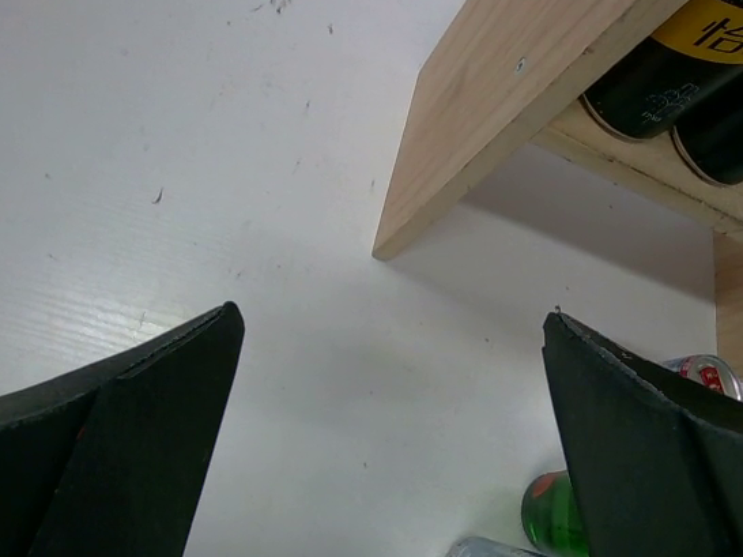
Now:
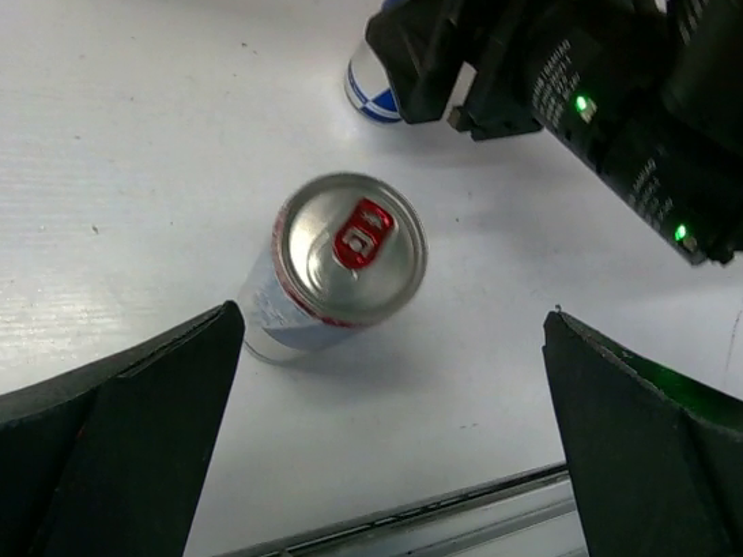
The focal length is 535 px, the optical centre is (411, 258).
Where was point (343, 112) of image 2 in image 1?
[538, 407]
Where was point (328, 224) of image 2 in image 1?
out of view
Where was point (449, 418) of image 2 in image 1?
out of view
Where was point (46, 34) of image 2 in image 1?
[372, 312]
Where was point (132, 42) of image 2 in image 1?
[419, 326]
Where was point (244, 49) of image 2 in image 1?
[486, 344]
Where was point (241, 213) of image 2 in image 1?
[455, 474]
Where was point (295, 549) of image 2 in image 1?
out of view
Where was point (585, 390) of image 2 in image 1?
on the gripper
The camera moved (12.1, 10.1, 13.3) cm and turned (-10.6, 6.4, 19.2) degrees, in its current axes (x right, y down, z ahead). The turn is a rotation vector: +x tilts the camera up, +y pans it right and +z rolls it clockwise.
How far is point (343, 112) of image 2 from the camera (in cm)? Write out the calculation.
In image 1: (538, 407)
Lens distortion: small
With the camera's turn undone = (538, 407) rotated by (10.6, -6.4, -19.2) degrees = (498, 267)
Parallax in x = 498 − 343 = 155 px
Pixels from centre = 498 − 411 = 87 px
Depth = (focal length × move right − pixels from centre × move ahead) ÷ parallax = (535 × 12.1 − 87 × 13.3) ÷ 155 = (6473.5 − 1157.1) ÷ 155 = 5316.4 ÷ 155 = 34.3 cm
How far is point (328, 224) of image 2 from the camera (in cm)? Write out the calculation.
In image 1: out of view, so can't triangulate
Depth by eye ≈ 17.2 cm
